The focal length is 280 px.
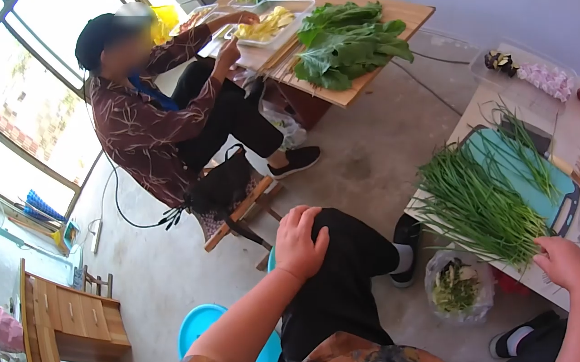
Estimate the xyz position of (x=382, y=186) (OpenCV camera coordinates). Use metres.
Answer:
(0.353, 0.020, 1.029)

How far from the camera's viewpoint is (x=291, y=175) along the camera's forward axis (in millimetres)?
1255

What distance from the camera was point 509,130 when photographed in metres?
0.601

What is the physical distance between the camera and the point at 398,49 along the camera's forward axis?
0.680m

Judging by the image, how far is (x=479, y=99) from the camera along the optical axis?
0.687 meters

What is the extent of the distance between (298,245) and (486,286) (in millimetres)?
626

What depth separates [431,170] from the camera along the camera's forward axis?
66.8 centimetres

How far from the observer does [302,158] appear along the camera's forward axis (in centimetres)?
119.9

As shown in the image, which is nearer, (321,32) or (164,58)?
(321,32)

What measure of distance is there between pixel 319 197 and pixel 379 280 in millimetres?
432

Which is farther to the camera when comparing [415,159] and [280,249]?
[415,159]

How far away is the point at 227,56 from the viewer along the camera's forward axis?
887 millimetres

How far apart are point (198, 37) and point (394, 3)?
0.764 m

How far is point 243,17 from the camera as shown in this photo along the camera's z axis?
1033 mm

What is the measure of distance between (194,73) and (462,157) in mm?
1106

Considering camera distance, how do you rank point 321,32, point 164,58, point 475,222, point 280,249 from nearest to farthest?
point 280,249 < point 475,222 < point 321,32 < point 164,58

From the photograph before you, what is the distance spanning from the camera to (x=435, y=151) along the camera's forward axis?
2.317 feet

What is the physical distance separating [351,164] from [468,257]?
595 millimetres

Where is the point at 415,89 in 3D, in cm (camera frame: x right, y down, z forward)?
(56.8, -43.1, 114.8)

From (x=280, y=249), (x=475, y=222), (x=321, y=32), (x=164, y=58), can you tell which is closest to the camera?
(x=280, y=249)

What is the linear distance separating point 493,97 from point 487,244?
0.464 metres

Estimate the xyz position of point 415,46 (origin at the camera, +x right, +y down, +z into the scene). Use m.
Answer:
(0.619, -0.699, 1.206)
